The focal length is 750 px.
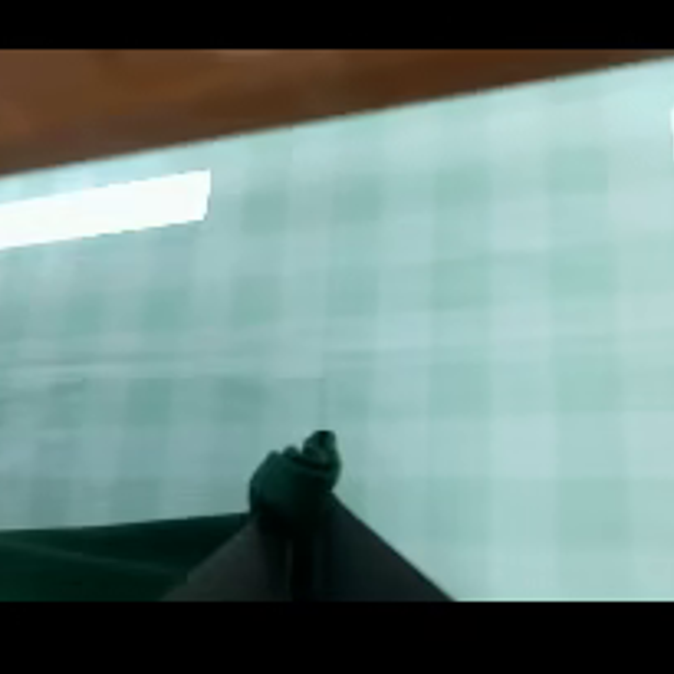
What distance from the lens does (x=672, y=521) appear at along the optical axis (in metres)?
0.439

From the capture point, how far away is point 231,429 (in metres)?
0.551

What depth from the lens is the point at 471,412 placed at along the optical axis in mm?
502

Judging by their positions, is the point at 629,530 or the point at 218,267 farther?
the point at 218,267

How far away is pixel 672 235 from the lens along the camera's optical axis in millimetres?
504

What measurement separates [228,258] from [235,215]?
0.040 m

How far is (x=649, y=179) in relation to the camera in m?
0.523

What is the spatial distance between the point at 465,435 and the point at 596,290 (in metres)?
0.128

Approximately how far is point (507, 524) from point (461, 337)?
5.13 inches

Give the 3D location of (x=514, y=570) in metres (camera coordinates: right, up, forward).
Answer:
(0.107, -0.141, 0.456)

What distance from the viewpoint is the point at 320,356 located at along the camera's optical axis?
551 millimetres

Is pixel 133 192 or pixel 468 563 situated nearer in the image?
pixel 468 563

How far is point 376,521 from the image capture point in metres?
0.494

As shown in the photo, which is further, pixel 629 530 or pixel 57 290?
pixel 57 290

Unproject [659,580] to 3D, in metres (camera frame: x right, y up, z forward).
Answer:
(0.180, -0.137, 0.430)

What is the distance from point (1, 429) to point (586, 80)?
533mm

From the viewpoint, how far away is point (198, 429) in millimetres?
559

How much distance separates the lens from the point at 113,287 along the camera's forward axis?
63.6 centimetres

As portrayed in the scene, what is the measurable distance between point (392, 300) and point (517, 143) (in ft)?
0.494

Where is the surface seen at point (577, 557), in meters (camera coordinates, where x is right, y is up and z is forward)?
(0.141, -0.130, 0.447)

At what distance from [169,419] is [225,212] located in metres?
0.181
